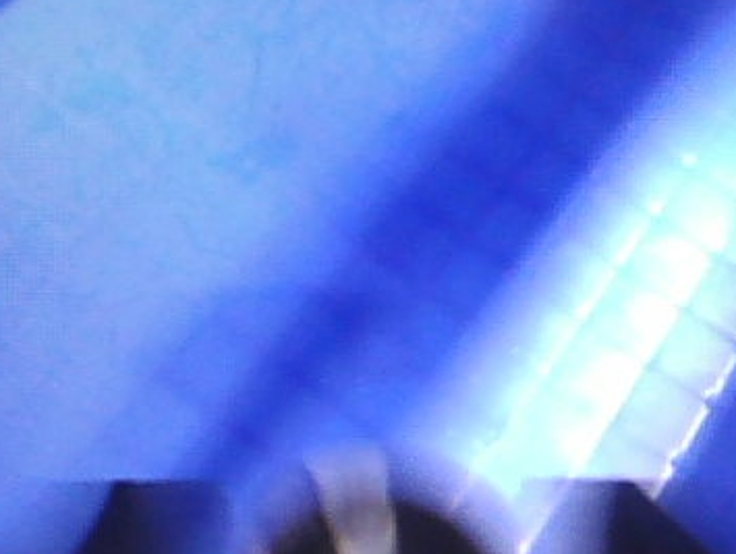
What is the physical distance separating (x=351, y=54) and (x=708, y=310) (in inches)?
5.13

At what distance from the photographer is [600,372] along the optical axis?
282mm

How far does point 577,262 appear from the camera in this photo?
295mm

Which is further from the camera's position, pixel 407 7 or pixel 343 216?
pixel 407 7

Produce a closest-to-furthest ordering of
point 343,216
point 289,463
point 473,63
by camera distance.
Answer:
point 289,463
point 343,216
point 473,63

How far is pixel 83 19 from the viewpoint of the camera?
0.993 ft

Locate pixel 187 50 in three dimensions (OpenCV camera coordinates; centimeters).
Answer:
(-5.3, -6.7, 30.5)

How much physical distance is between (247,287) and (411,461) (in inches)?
2.55

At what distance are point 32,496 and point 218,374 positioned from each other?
0.054 metres

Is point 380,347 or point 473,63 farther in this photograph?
point 473,63

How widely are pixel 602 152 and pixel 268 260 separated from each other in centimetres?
10.8

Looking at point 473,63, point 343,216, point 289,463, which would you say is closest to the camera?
point 289,463

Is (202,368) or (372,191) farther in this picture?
(372,191)

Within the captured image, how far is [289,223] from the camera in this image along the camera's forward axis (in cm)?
29.0

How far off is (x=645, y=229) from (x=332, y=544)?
8.13 inches

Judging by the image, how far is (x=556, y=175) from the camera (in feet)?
1.008

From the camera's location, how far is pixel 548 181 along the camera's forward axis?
1.003ft

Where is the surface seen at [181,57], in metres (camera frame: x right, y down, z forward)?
(-0.055, -0.065, 0.304)

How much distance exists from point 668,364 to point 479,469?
0.062 meters

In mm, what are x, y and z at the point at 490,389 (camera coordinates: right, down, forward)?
(33, 30, 277)

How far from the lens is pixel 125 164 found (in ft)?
0.954

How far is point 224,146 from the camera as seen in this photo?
0.298 meters

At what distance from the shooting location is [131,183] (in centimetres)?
28.9
